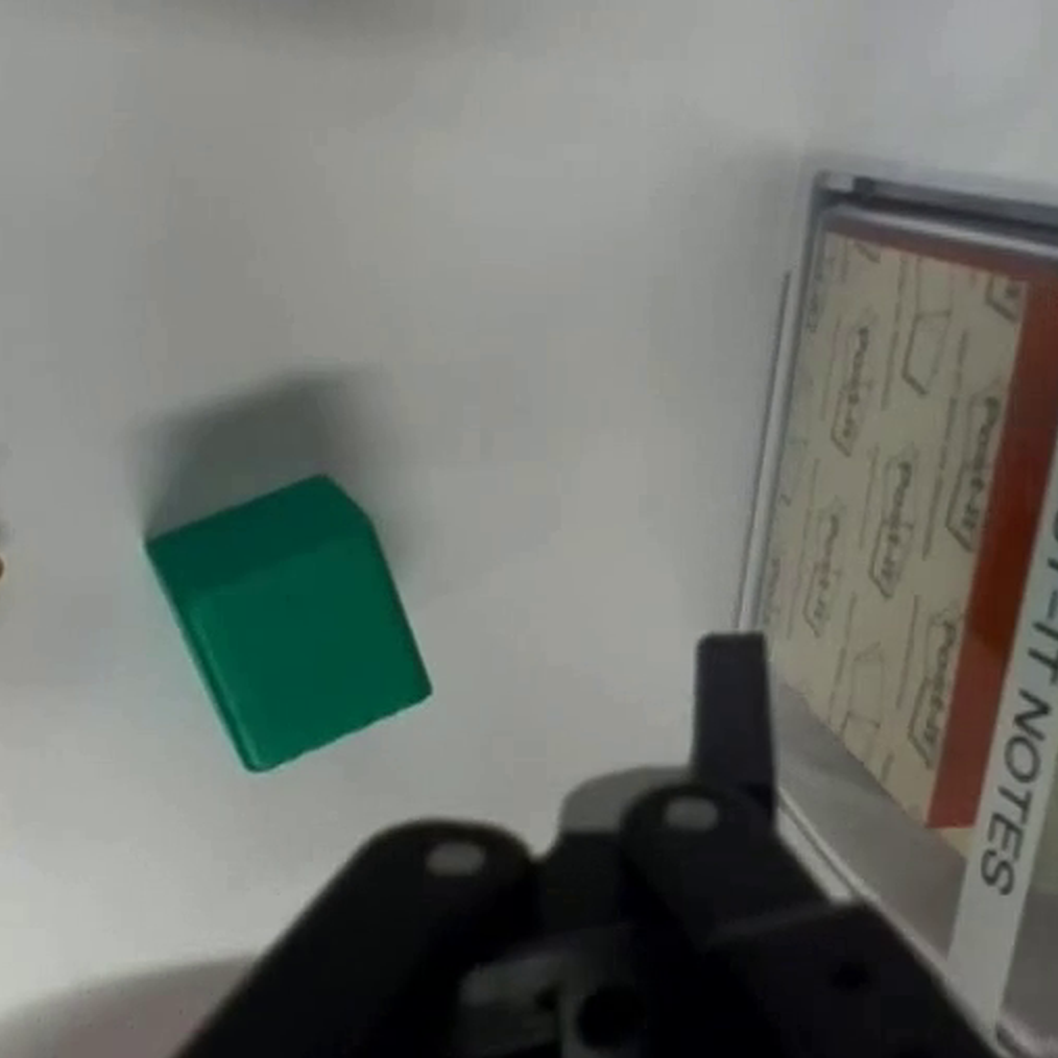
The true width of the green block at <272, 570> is 2.9 centimetres.
